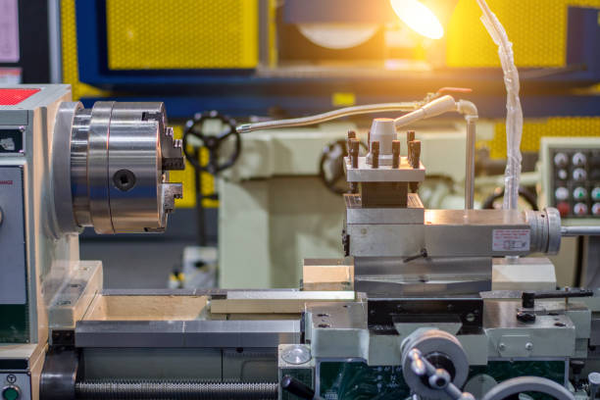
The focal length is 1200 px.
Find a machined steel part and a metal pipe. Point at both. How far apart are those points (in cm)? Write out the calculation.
Machined steel part: at (114, 168), depth ≈ 222.1 cm
Metal pipe: at (327, 116), depth ≈ 234.4 cm
Gap in the image plane ≈ 41.4 cm
Depth gap = 234.4 − 222.1 = 12.3 cm
Distance = √(gap in the image plane² + depth gap²) = √(41.4² + 12.3²) = 43.2 cm
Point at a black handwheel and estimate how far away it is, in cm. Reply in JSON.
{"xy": [212, 142], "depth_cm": 402.1}
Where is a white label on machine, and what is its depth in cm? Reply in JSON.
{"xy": [511, 240], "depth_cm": 215.9}
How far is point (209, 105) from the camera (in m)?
4.193
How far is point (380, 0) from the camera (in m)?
4.209
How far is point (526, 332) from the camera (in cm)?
215.8
